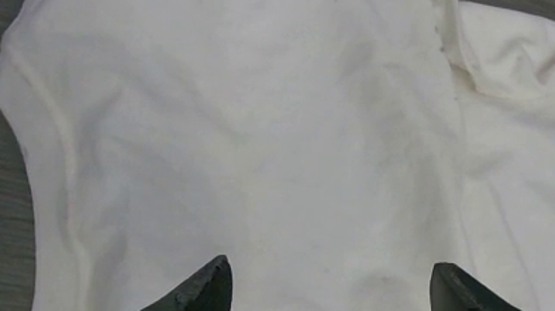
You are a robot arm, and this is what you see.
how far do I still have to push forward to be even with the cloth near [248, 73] 19.2 cm.
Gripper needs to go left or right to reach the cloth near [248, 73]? Left.
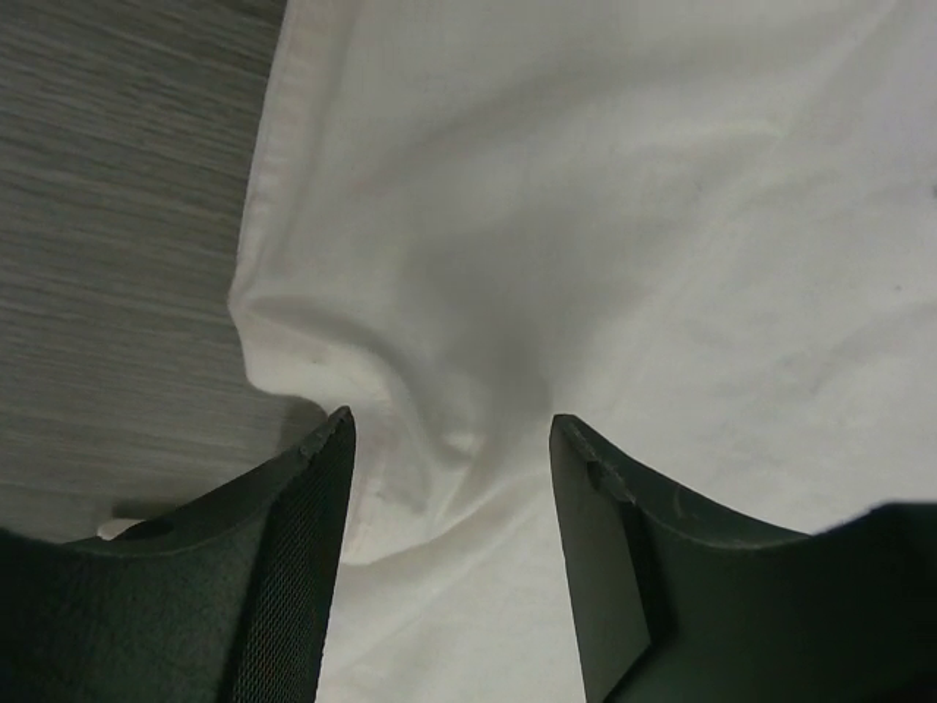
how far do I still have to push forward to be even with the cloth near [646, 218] 5.8 cm.
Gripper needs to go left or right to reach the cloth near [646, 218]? Right.
